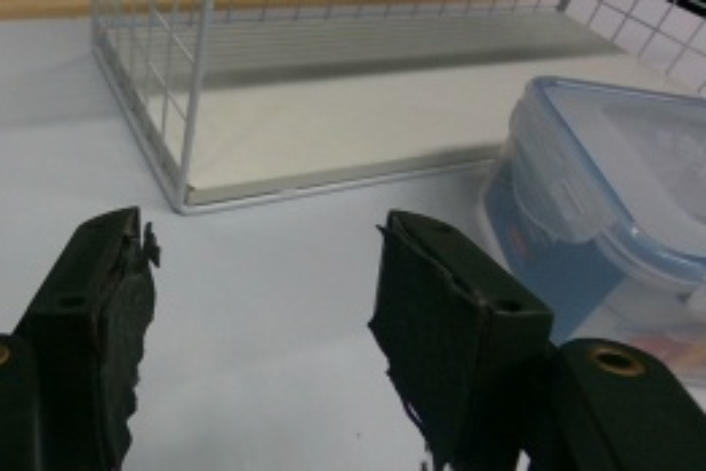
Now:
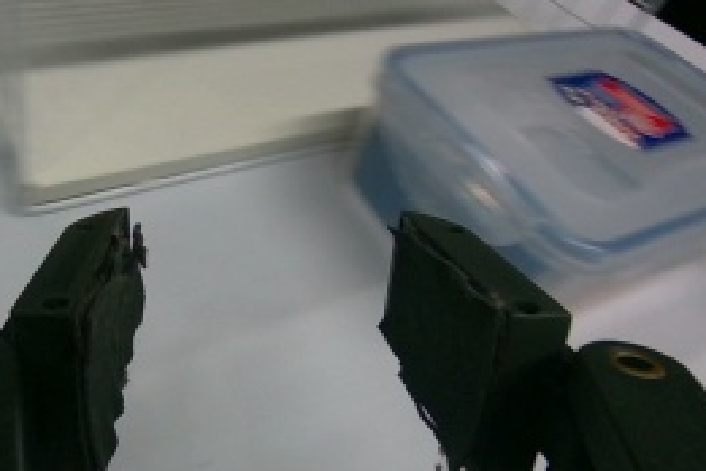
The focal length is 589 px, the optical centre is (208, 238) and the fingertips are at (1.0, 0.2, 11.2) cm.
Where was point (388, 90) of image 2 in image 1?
[508, 115]
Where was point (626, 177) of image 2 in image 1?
out of view
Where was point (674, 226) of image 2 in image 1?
out of view
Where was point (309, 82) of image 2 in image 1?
[432, 109]
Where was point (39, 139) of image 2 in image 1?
[192, 150]
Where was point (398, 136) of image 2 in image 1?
[521, 151]
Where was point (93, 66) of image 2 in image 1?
[239, 91]
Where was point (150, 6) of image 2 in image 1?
[281, 42]
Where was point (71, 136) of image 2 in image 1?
[220, 149]
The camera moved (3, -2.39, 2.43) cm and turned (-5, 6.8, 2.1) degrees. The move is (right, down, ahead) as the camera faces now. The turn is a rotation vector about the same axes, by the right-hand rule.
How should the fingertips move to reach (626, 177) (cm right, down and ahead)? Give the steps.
In image 1: out of view, so can't triangulate
Depth by eye ≈ 22.1 cm
Right of the camera = (x - centre x) × depth / focal length = (626 - 208) × 22.1 / 589 = 15.7 cm
Down from the camera = (y - centre y) × depth / focal length = (177 - 238) × 22.1 / 589 = -2.3 cm
From the fingertips = (right, down, depth) - fingertips = (15.7, -2.3, 22.1) - (1.0, 0.2, 11.2) = (14.7, -2.5, 10.9) cm
Between the fingers? no
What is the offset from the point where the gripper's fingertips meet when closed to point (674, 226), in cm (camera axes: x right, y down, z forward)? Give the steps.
In image 1: out of view, so can't triangulate
Depth by eye ≈ 20.9 cm
Right of the camera ≈ 16.7 cm
Down from the camera ≈ -0.5 cm
From the fingertips = (right, down, depth) - fingertips = (16.7, -0.5, 20.9) - (1.0, 0.2, 11.2) = (15.7, -0.7, 9.7) cm
Between the fingers? no
